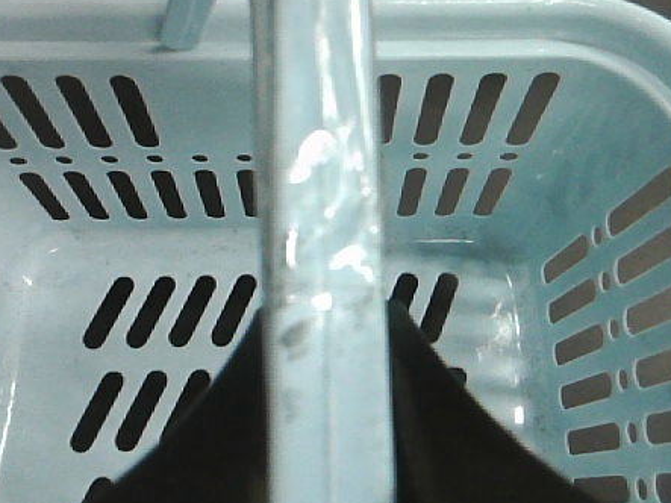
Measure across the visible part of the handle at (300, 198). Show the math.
Physical span: about 1.4 cm
Opposite edges: (258, 200), (379, 196)
Apparent span = sqrt((379 - 258)^2 + (200 - 196)^2) = 121 px
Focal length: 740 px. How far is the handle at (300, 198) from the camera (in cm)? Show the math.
Distance from the camera = focal length * physical span / apparent span = 740 * 1.4 / 121 = 8.6 cm
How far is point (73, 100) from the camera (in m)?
0.250
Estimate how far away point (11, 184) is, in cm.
29.6
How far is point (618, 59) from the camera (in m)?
0.225
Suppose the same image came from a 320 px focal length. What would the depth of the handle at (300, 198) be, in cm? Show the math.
Distance from the camera = focal length * physical span / apparent span = 320 * 1.4 / 121 = 3.7 cm
